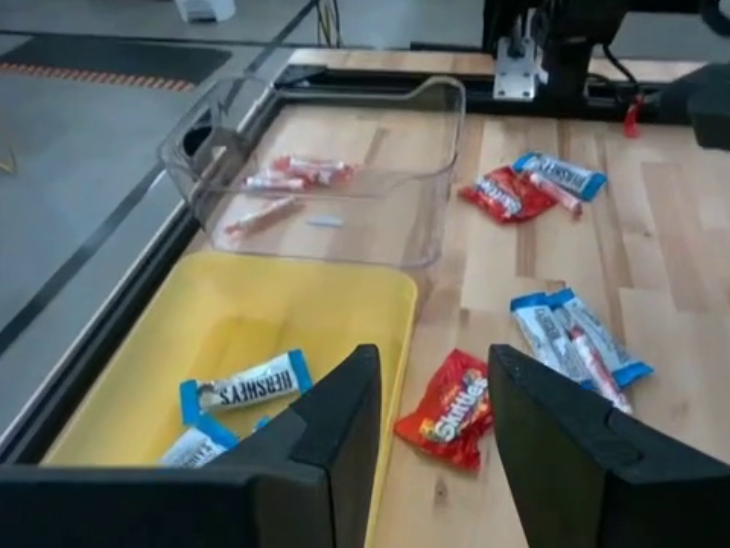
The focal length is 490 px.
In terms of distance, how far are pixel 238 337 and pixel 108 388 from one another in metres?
0.109

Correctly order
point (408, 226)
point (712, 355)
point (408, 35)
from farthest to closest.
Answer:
point (408, 35), point (408, 226), point (712, 355)

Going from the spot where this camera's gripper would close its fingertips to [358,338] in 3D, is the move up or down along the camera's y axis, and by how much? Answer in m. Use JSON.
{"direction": "down", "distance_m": 0.032}

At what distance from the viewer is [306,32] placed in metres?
3.210

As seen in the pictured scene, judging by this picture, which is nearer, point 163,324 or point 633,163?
point 163,324

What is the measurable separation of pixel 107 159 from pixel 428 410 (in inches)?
95.52

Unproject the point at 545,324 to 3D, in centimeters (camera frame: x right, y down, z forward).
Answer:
(13.9, 3.9, 37.3)

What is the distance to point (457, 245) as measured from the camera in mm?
464

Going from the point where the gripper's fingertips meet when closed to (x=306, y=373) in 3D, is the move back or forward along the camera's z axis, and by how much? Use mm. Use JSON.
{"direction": "forward", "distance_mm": 265}

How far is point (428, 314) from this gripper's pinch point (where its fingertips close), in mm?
304

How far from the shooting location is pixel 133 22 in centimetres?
356.1

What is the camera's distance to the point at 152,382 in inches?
14.60

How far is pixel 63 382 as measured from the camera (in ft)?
1.244

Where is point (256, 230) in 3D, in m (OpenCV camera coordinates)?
(-0.109, -0.044, 0.503)

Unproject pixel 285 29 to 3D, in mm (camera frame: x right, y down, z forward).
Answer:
(-521, -1600, 3260)

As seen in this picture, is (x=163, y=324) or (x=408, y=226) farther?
(x=408, y=226)

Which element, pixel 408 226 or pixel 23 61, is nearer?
pixel 408 226

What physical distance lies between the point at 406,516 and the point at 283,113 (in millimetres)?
529

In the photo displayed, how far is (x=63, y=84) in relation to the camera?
2939 mm

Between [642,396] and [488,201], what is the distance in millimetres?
231

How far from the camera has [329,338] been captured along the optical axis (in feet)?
1.318

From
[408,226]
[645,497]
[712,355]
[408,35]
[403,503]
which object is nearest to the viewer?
[645,497]

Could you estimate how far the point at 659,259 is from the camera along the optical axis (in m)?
0.428

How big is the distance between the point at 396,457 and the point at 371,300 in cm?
11.5

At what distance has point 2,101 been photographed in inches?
111.59

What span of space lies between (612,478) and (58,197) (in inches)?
98.52

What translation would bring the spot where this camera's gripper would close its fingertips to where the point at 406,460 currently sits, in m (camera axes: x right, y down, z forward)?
(0.012, 0.104, 0.218)
